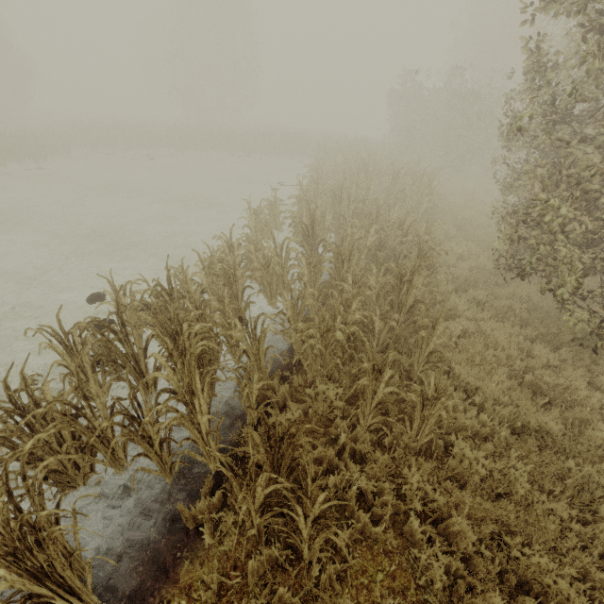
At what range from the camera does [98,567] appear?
3.21 meters

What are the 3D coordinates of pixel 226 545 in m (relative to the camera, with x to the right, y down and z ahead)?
(-0.83, 2.68, 3.34)

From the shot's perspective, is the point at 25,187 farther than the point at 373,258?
Yes

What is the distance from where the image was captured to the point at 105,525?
356 cm

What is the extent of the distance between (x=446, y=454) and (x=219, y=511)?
2.93m

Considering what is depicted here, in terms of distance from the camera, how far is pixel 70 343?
4.31 metres

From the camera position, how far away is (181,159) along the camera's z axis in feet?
77.4

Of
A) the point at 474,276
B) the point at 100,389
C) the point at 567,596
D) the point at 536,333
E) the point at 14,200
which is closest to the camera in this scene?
the point at 567,596

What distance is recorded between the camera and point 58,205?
14148mm

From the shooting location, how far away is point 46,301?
791 centimetres

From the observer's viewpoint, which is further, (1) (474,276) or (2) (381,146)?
(2) (381,146)

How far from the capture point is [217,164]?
74.4 ft

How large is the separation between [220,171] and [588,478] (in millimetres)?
22648

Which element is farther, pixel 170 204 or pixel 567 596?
pixel 170 204

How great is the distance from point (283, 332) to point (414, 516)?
11.1ft

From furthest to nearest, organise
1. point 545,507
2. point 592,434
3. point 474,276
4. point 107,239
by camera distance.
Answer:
1. point 107,239
2. point 474,276
3. point 592,434
4. point 545,507

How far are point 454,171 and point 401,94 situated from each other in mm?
6861

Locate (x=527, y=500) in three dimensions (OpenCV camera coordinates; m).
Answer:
(2.73, 2.41, 3.66)

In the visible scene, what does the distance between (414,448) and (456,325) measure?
110 inches

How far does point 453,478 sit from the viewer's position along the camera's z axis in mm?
4008

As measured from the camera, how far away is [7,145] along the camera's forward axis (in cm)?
1900

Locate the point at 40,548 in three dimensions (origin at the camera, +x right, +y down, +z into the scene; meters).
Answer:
(-2.31, 2.18, 2.66)
